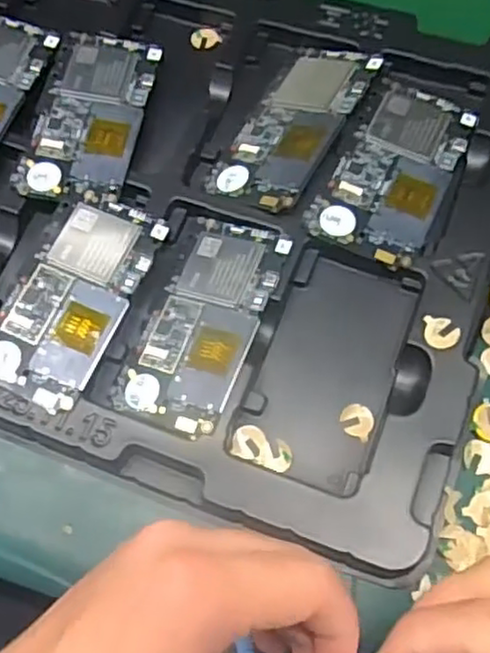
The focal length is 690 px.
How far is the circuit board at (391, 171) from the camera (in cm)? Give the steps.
Opposite edges: (428, 91), (357, 246)
True span ~ 9.9 cm
Span in the image = sqrt((428 - 357)**2 + (246 - 91)**2) = 170 px
Depth = focal length * true span / span in the image = 690 * 9.9 / 170 = 40.2 cm
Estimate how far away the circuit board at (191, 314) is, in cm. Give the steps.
Opposite edges: (243, 225), (158, 423)
True span ~ 11.9 cm
Span in the image = sqrt((243 - 158)**2 + (423 - 225)**2) = 215 px
Depth = focal length * true span / span in the image = 690 * 11.9 / 215 = 38.2 cm
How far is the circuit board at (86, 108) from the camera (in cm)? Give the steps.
Opposite edges: (109, 36), (59, 199)
True span ~ 10.6 cm
Span in the image = sqrt((109 - 59)**2 + (199 - 36)**2) = 170 px
Depth = focal length * true span / span in the image = 690 * 10.6 / 170 = 43.0 cm
